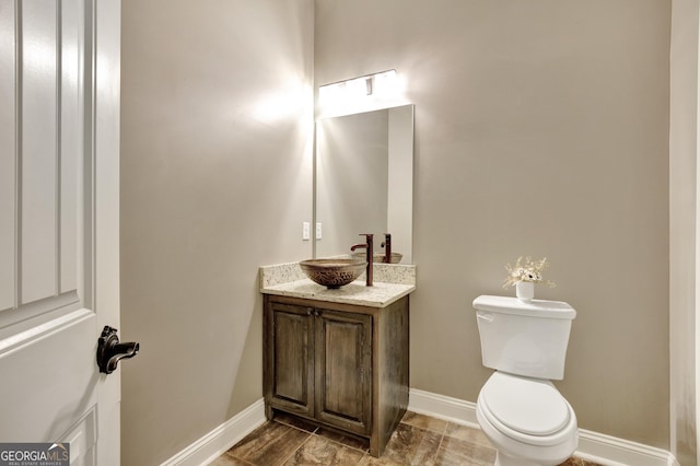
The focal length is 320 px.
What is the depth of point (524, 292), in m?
1.727
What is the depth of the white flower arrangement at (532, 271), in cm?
180.9
